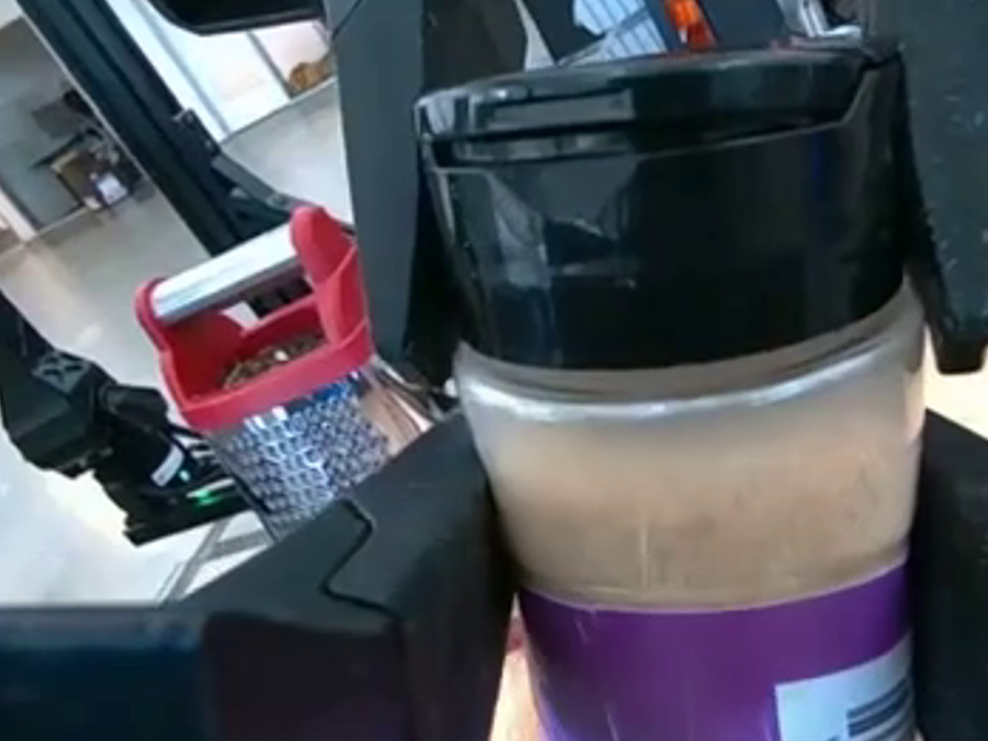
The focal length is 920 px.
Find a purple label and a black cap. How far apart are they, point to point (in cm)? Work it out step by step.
Purple label: at (739, 688), depth ~ 7.6 cm
Black cap: at (662, 185), depth ~ 6.9 cm
Offset in the image plane ~ 4.1 cm
Depth offset = 7.6 - 6.9 = 0.7 cm
Total distance = sqrt(offset in the image plane**2 + depth offset**2) = sqrt(4.1**2 + 0.7**2) = 4.2 cm
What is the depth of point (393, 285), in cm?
8.8
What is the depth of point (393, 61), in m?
0.096
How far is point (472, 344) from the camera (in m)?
0.083
